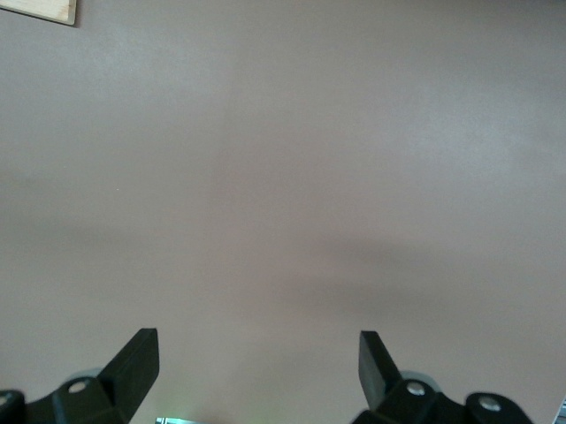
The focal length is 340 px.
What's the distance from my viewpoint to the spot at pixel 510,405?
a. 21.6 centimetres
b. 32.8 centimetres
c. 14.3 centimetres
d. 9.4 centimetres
d. 9.4 centimetres
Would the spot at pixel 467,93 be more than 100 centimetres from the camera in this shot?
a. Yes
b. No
b. No
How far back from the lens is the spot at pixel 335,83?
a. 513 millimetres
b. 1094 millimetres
a. 513 millimetres
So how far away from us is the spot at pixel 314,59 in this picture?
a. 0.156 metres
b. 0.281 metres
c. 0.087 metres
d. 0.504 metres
d. 0.504 metres
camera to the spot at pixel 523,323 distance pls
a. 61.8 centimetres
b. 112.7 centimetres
a. 61.8 centimetres
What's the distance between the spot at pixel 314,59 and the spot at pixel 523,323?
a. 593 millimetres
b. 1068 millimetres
a. 593 millimetres
